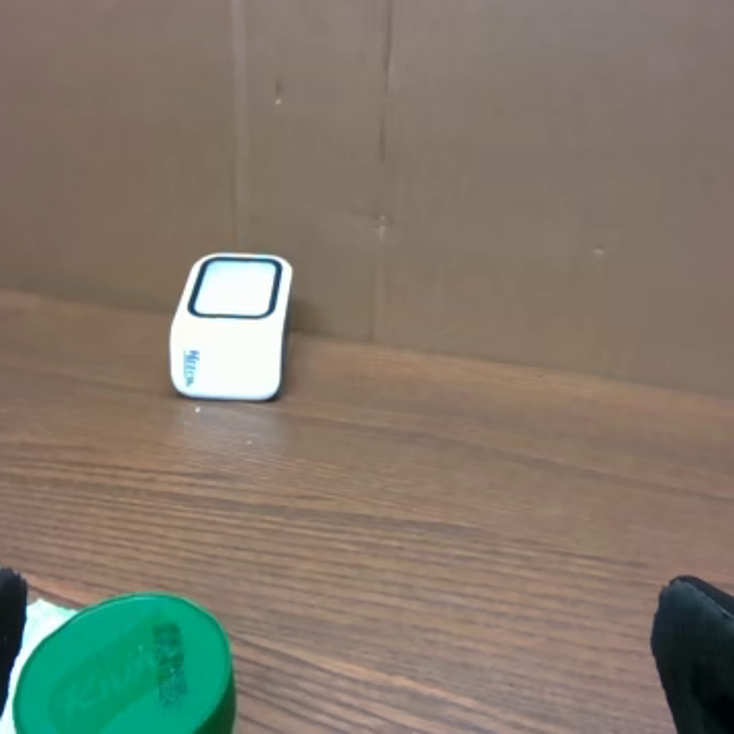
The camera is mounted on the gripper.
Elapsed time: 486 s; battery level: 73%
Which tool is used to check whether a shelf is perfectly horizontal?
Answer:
A spirit level
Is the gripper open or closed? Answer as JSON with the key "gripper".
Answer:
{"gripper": "open"}
the item at (233,325), width
I need it in cm.
Answer:
9.2
Give me the depth of the jar lid at (121,667). I need it in cm.
Answer:
20.8
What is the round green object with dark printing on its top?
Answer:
It looks like the lid of a container.
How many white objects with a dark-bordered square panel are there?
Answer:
There is one.
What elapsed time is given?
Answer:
The elapsed time given is 486 s.
